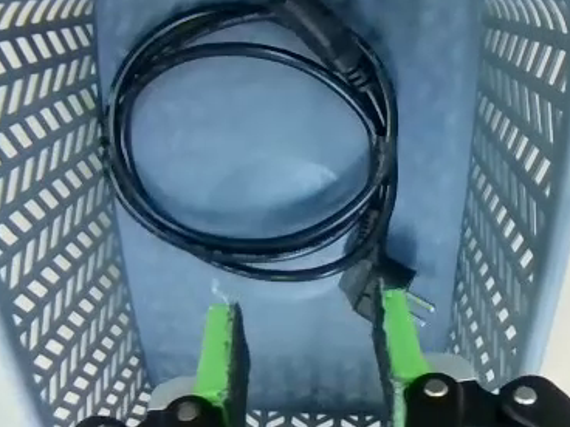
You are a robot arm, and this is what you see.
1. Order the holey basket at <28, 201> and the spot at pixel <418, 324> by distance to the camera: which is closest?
the holey basket at <28, 201>
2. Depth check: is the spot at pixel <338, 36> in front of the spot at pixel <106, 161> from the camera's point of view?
yes
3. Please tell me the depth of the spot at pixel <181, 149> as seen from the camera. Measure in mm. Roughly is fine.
305 mm
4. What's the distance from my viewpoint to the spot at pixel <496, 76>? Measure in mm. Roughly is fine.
231 mm
